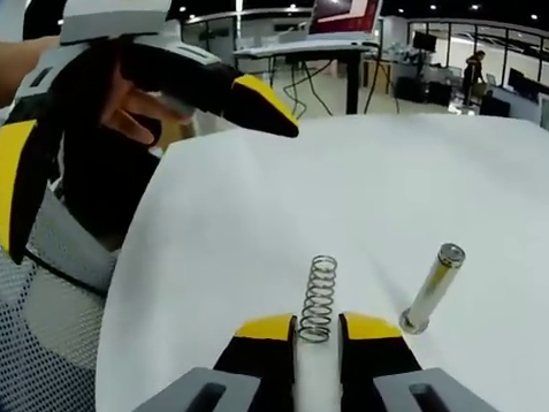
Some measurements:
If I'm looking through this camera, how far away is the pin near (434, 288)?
85 mm.
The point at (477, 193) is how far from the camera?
192 mm.
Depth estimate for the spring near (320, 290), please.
134 mm.
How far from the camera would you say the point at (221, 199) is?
228 mm.
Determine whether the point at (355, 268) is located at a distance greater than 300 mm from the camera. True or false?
False.
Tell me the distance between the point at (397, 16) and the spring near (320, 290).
6438 mm.
